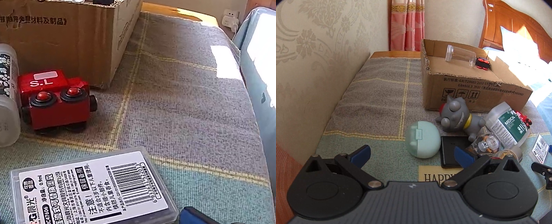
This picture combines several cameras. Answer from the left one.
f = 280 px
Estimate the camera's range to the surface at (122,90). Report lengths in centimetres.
25.0 centimetres
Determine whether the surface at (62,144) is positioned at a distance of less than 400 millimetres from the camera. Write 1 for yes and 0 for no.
1
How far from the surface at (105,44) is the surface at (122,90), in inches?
2.0 inches
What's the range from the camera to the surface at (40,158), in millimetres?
175 millimetres
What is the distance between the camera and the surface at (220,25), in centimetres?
146.5 centimetres
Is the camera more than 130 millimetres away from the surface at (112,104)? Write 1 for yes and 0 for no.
1
